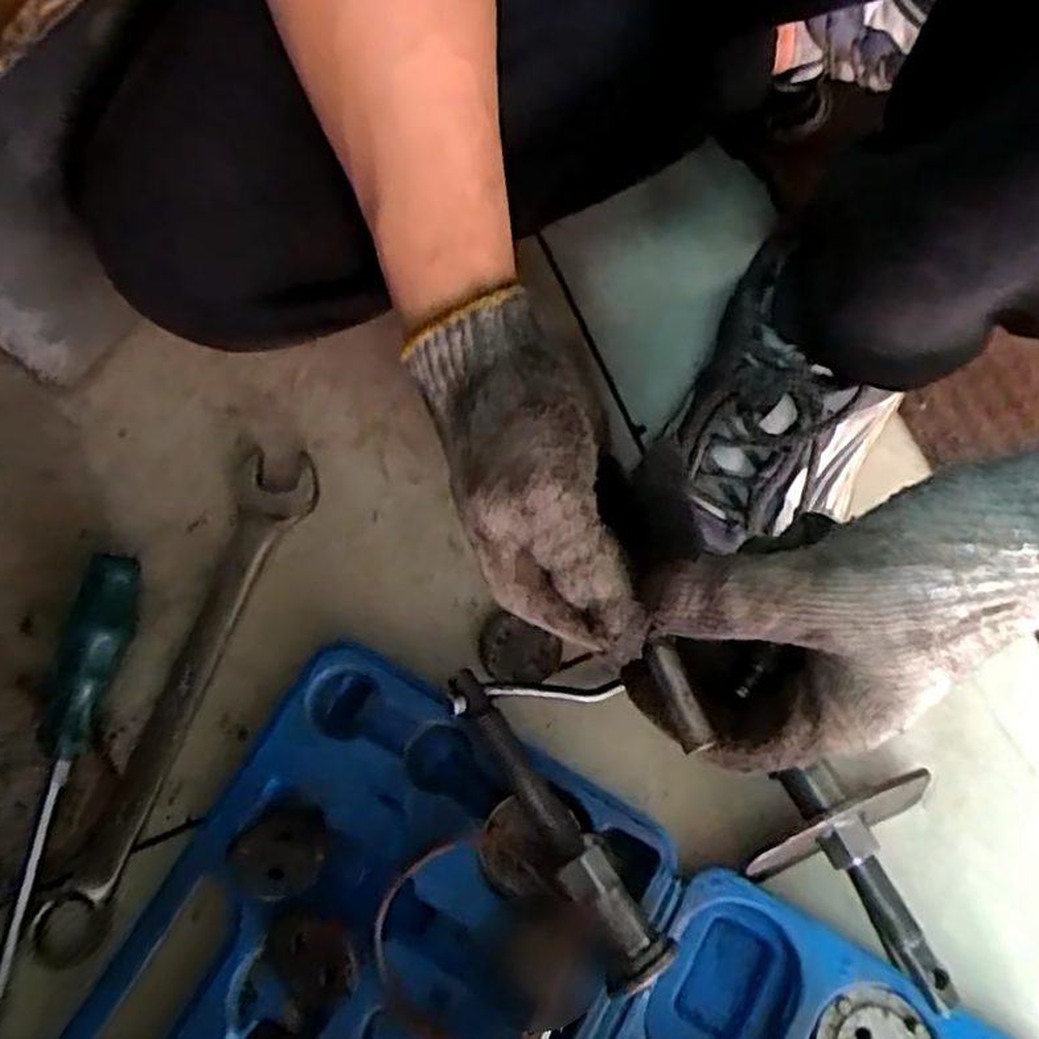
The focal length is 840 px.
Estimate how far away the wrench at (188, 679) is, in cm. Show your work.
Opposite edges: (299, 452), (49, 964)
Actual size across the view ≈ 28.1 cm
Apparent size = √((299 − 49)² + (964 − 452)²) = 570 px
Depth = focal length × actual size / apparent size = 840 × 28.1 / 570 = 41.4 cm
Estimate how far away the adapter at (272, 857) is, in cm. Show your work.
Opposite edges: (280, 802), (280, 901)
Actual size across the view ≈ 4.3 cm
Apparent size = 901 − 802 = 99 px
Depth = focal length × actual size / apparent size = 840 × 4.3 / 99 = 36.5 cm
